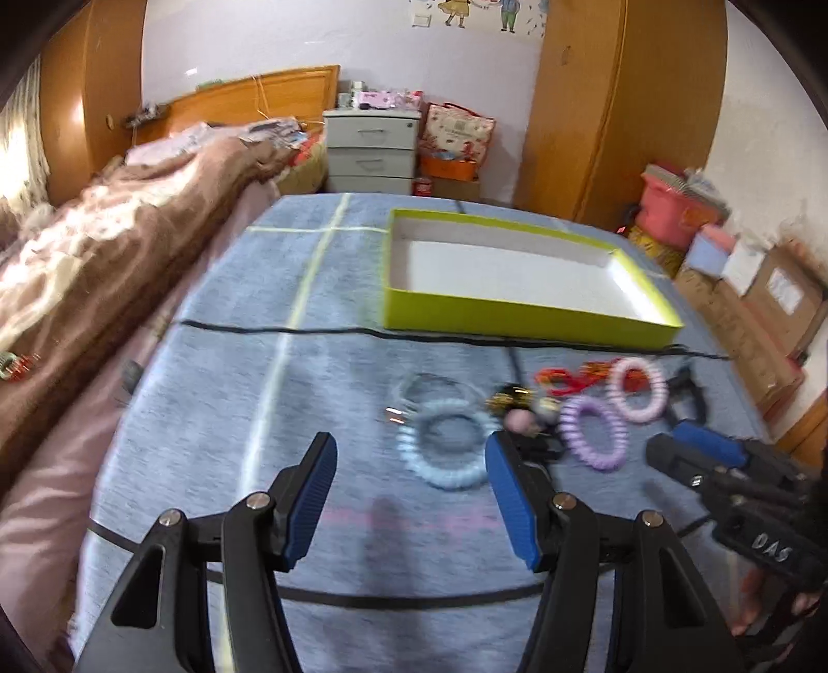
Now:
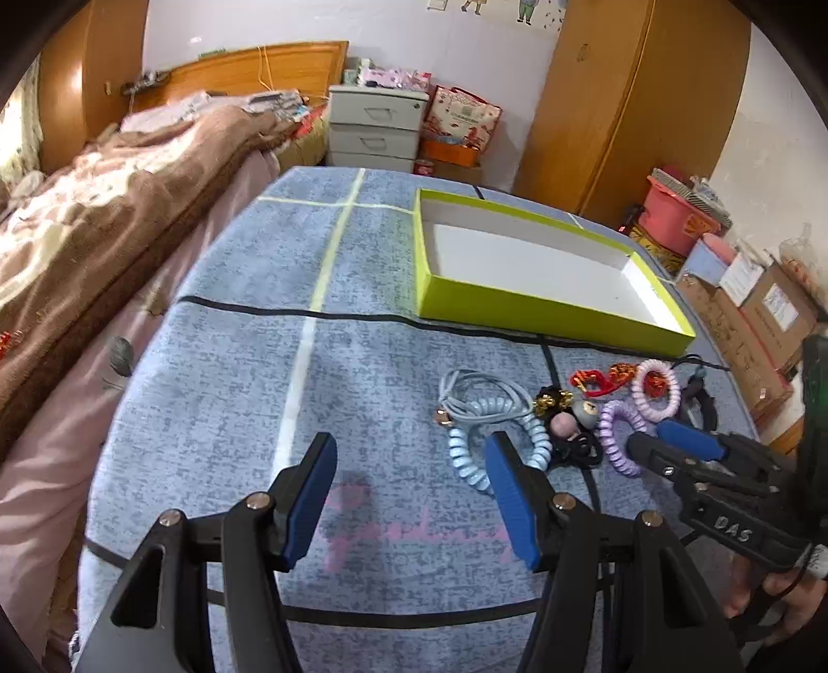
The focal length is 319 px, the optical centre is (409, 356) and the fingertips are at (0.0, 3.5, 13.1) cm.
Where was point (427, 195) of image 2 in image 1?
[402, 214]
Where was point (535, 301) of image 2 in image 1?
[502, 305]
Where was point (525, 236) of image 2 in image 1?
[500, 244]
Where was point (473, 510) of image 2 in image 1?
[421, 501]
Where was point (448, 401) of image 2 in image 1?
[401, 402]
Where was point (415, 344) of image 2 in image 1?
[377, 352]
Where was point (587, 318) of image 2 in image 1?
[558, 317]
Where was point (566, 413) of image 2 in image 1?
[523, 410]
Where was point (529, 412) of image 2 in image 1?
[483, 410]
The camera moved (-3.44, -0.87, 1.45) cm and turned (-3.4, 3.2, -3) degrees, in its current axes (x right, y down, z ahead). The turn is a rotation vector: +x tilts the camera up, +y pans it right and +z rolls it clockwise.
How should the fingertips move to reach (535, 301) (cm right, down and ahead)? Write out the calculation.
In image 1: (502, 305)
Lens distortion: too large to triangulate
Depth by eye ≈ 18.7 cm
Right of the camera ≈ 7.9 cm
Down from the camera ≈ -3.5 cm
From the fingertips = (right, down, depth) - fingertips = (7.9, -3.5, 18.7) - (0.0, 3.5, 13.1) = (7.9, -7.0, 5.6) cm
Would closing now pinch that exact spot? no
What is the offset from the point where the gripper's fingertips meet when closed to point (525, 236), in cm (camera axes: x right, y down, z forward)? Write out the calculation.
In image 1: (500, 244)
Lens distortion: too large to triangulate
Depth by eye ≈ 30.3 cm
Right of the camera ≈ 12.2 cm
Down from the camera ≈ -12.6 cm
From the fingertips = (right, down, depth) - fingertips = (12.2, -12.6, 30.3) - (0.0, 3.5, 13.1) = (12.2, -16.1, 17.2) cm
Would closing now pinch that exact spot? no
